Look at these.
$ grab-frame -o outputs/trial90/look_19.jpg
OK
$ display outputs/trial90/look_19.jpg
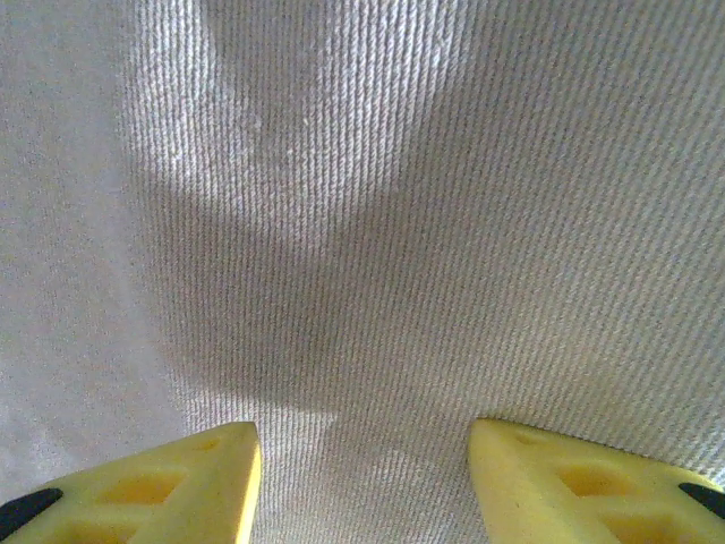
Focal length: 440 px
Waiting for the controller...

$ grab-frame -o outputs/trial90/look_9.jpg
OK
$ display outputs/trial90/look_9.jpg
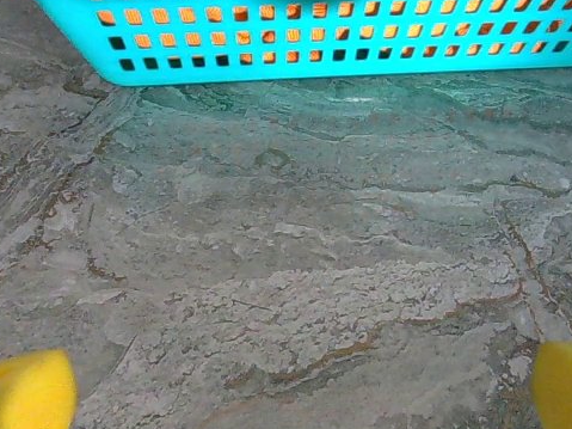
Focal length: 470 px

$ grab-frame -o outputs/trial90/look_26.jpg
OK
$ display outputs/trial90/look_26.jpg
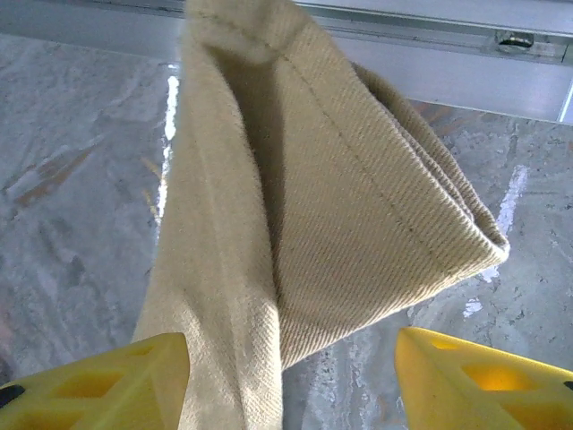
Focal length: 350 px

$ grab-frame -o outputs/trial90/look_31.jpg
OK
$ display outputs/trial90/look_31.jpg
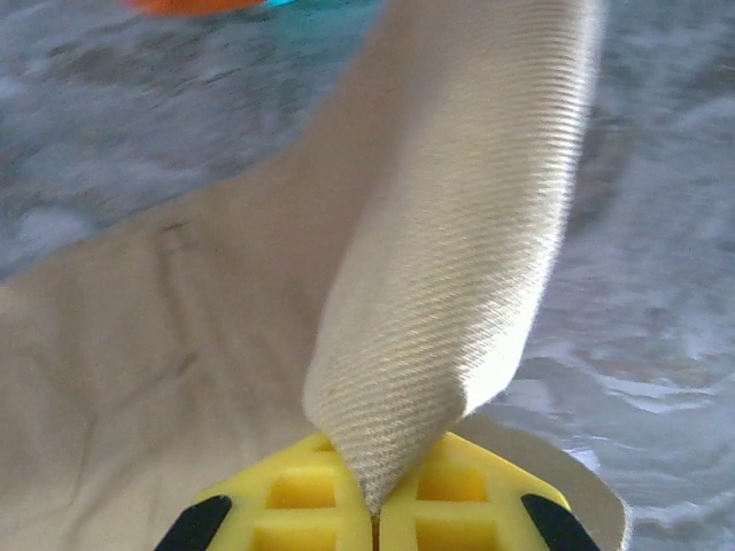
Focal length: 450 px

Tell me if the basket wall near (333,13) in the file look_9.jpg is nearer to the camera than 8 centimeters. No
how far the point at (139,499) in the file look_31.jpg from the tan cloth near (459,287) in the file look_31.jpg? I get 34.2 centimeters.
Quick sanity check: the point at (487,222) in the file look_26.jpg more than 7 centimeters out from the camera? Yes
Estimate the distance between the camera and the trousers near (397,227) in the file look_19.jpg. It's roughly 8.2 centimeters from the lens.
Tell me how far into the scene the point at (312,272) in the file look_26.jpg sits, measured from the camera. Maybe 10.7 centimeters.
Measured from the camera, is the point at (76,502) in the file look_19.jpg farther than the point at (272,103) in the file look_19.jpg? No
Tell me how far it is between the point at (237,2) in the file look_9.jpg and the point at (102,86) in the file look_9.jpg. About 9.0 centimeters apart.
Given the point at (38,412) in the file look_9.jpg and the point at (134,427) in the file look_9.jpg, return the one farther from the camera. The point at (134,427) in the file look_9.jpg is more distant.
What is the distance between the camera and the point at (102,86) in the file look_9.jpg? Its depth is about 22.8 centimeters.
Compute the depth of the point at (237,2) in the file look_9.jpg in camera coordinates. I'd estimate 17.6 centimeters.
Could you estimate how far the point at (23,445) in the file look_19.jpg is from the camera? Depth: 16.9 centimeters.
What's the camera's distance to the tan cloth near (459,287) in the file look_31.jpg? 7.6 centimeters.
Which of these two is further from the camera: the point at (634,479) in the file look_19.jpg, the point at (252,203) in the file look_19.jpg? Looks like the point at (252,203) in the file look_19.jpg.
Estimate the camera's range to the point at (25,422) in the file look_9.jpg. It's roughly 8.2 centimeters from the lens.
